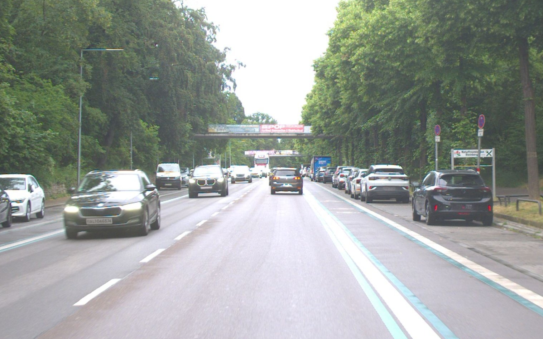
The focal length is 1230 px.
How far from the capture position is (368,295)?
14319 mm

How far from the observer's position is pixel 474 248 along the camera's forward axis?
23.2m

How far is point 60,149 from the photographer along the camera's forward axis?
61298mm

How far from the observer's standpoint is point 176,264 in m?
18.8

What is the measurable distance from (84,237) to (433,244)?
781 cm

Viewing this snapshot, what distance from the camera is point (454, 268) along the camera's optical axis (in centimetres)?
1862

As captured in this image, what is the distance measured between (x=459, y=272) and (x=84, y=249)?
8.19 meters

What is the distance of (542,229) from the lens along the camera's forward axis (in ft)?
93.3

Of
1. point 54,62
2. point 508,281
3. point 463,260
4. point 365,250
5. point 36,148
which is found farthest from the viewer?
point 54,62

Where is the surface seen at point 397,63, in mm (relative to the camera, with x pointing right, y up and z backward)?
(5814, 4868, -56598)

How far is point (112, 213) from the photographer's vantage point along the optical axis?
26840 millimetres

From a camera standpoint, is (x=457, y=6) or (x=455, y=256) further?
(x=457, y=6)

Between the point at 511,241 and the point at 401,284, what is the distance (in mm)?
10244

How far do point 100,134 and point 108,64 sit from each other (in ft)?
15.6

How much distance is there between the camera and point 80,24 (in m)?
65.1

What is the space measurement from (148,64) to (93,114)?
740 cm

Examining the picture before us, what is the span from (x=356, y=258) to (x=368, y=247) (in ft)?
8.42

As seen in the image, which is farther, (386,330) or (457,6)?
(457,6)

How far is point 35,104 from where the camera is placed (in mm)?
56187

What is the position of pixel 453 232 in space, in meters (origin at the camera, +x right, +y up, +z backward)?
(4.23, -1.47, -28.47)

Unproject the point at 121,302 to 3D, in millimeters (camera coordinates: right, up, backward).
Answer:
(-1639, -1448, -13451)

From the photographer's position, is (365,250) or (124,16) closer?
(365,250)

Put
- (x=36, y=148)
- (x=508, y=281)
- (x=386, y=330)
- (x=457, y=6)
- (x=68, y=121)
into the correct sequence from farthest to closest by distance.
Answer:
(x=68, y=121)
(x=36, y=148)
(x=457, y=6)
(x=508, y=281)
(x=386, y=330)
